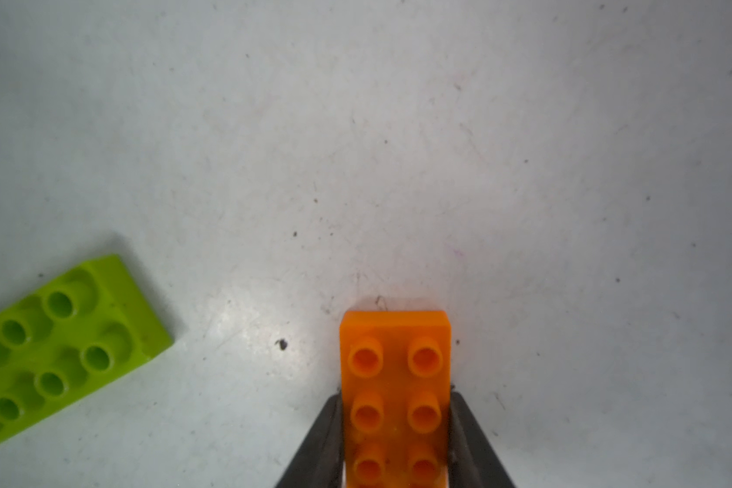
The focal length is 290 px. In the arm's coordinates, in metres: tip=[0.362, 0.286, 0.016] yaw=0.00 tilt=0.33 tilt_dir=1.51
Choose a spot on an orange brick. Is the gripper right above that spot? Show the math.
Orange brick: at (394, 368)
Where the gripper would land: (399, 412)
Error right in the image ≈ -0.002 m
Error up in the image ≈ 0.021 m
Image right, in the arm's axes = (cos(yaw), sin(yaw)) = (cos(0.00), sin(0.00)) = (1.000, 0.000)
Image up, in the arm's axes = (-sin(yaw), cos(yaw)) = (0.000, 1.000)
Move = error right × image right + error up × image up = -0.002 × (1.000, 0.000) + 0.021 × (0.000, 1.000) = (-0.002, 0.021) m
Target = tip + move = (0.362, 0.286) + (-0.002, 0.021) = (0.360, 0.307) m
Distance to move = √((-0.002)² + 0.021²) = 0.021 m
Lined up (within 0.02 m)? 0.021 ≥ 0.02, so no
